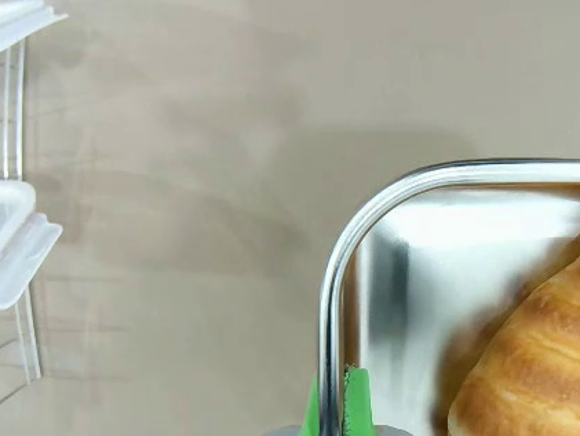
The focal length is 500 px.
| range to the croissant near <571, 370> (cm) | 13.1 |
| point <484, 145> range from camera (cm) | 29.0 |
| d(point <40, 433>, the croissant near <571, 370>) (cm) | 37.9 |
| camera depth of point <389, 102> (cm) | 29.1 |
| camera range to point <110, 340> (cm) | 32.4 |
| depth to point <40, 433> (cm) | 34.1 |
